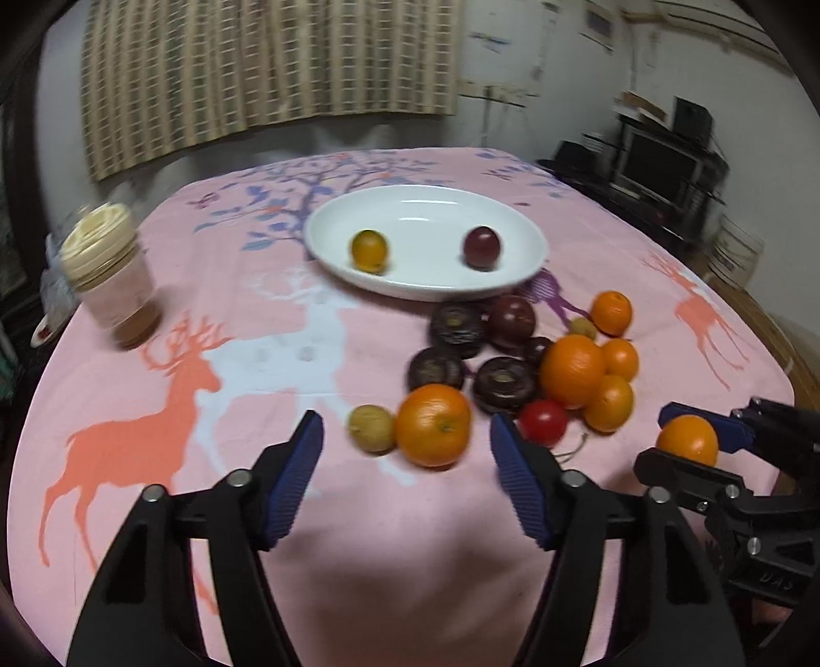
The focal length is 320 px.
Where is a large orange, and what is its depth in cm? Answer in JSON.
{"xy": [433, 425], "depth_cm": 14.9}
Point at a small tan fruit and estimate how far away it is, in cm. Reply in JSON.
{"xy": [372, 429], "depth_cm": 16.1}
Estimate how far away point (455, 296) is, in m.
0.240
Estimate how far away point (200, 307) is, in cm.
25.3
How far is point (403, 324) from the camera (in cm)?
24.9
